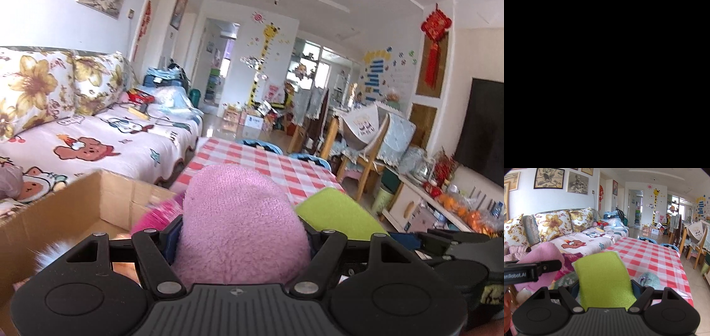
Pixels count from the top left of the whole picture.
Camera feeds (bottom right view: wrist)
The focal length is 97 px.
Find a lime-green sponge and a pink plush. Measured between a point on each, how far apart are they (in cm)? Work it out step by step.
Lime-green sponge: pixel (601, 271), depth: about 13.0 cm
Pink plush: pixel (546, 253), depth: about 13.5 cm
Gap in the image plane: about 9.5 cm
Depth gap = 13.5 - 13.0 = 0.5 cm
Distance = sqrt(gap in the image plane^2 + depth gap^2) = sqrt(9.5^2 + 0.5^2) = 9.5 cm
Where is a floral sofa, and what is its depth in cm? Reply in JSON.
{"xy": [555, 226], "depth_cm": 96.4}
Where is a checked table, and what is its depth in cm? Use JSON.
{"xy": [652, 258], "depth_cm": 57.8}
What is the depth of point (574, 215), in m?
1.229
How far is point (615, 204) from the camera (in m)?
2.916
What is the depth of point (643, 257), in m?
0.581
